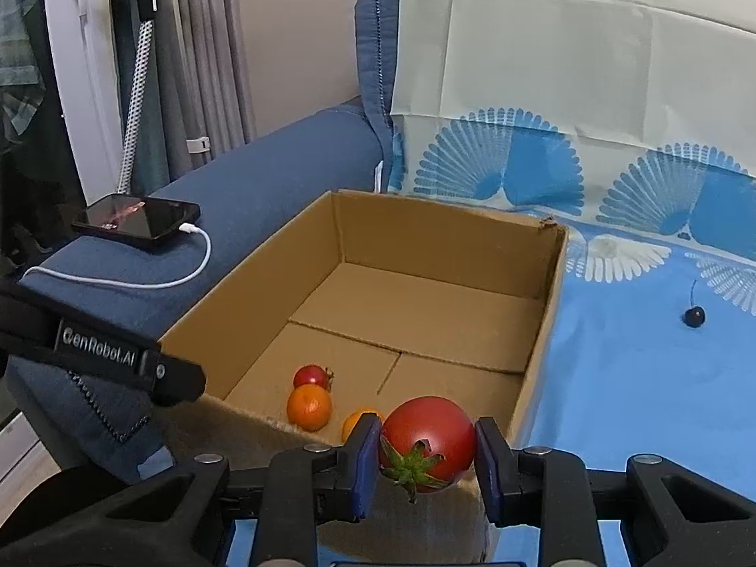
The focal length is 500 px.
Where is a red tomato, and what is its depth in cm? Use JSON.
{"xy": [427, 439], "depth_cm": 12.9}
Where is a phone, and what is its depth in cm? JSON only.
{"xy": [142, 223], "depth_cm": 44.2}
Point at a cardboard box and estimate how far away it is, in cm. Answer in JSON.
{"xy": [405, 295], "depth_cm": 57.9}
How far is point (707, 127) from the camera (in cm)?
60.9
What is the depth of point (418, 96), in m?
0.745
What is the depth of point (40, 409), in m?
0.314
